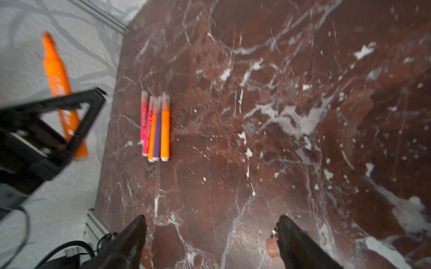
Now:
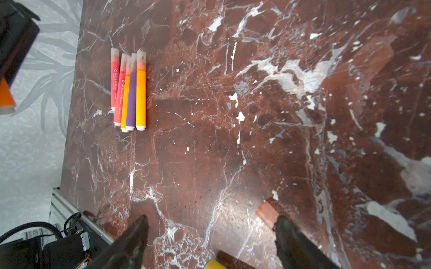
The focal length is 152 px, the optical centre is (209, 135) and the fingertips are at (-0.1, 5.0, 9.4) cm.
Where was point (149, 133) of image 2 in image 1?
[172, 164]
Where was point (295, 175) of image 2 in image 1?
[298, 208]
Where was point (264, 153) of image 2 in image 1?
[271, 186]
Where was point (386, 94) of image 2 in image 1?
[371, 138]
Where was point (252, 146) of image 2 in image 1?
[260, 180]
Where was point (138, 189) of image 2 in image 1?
[162, 214]
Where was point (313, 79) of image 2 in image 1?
[308, 123]
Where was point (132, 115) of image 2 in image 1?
[157, 147]
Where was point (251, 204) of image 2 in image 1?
[262, 233]
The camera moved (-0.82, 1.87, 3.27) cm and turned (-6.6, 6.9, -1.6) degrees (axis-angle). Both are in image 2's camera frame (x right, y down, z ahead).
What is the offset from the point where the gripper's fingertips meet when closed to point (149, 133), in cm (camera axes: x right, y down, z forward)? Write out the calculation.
Same point in image 1: (172, 164)
Lens distortion: small, but non-square pixels can throw off triangulation
Estimated depth ≈ 25.5 cm
Right of the camera = (x − centre x) × depth ÷ focal length = (149 − 209) × 25.5 ÷ 152 = -10.1 cm
Down from the camera = (y − centre y) × depth ÷ focal length = (133 − 135) × 25.5 ÷ 152 = -0.3 cm
From the fingertips = (right, down, depth) − fingertips = (-10.1, -0.3, 25.5) − (-0.1, 5.0, 9.4) = (-10.0, -5.3, 16.1) cm
Between the fingers? no
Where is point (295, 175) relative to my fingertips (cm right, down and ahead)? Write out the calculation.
Same point in image 1: (298, 208)
Lens distortion: small
Corrected for the turn = (298, 208) rotated by (6.6, -6.9, 1.6) degrees = (270, 186)
Shift in x = 270 − 295 = -25 px
Pixels from centre = 270 − 209 = 61 px
Depth = (focal length × move right − pixels from centre × move ahead) ÷ shift = (152 × (-0.82) − 61 × 3.27) ÷ (-25) = (-124.64 − 199.47) ÷ (-25) = -324.11 ÷ (-25) = 13.0 cm
Right of the camera ≈ 7.3 cm
Down from the camera ≈ 3.2 cm
From the fingertips = (right, down, depth) − fingertips = (7.3, 3.2, 13.0) − (-0.1, 5.0, 9.4) = (7.4, -1.8, 3.6) cm
Between the fingers? no
